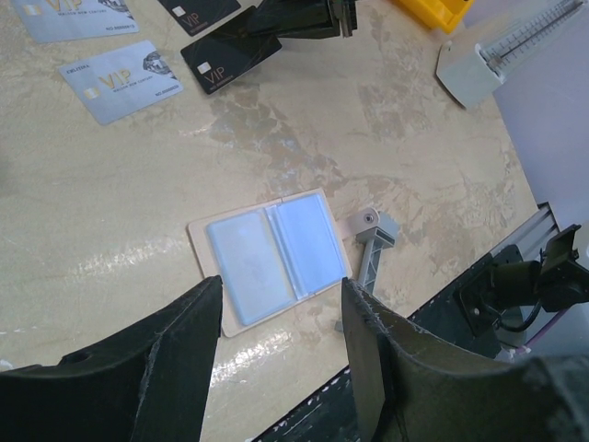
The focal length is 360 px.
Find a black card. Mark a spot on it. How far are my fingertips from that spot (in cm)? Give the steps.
Where the fingertips would meet: pixel (280, 283), depth ≈ 14.8 cm
Black card: pixel (225, 52), depth ≈ 34.9 cm
Ahead = object depth − fingertip depth = 34.9 − 14.8 = 20.1 cm
Right of the fingertips ≈ -6.5 cm
Down from the fingertips ≈ -19.2 cm
Straight-line distance = √(ahead² + right² + down²) = √(20.1² + (-6.5)² + (-19.2)²) = 28.5 cm
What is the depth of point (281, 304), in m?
0.333
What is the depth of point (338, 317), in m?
0.377
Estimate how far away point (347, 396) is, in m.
0.358
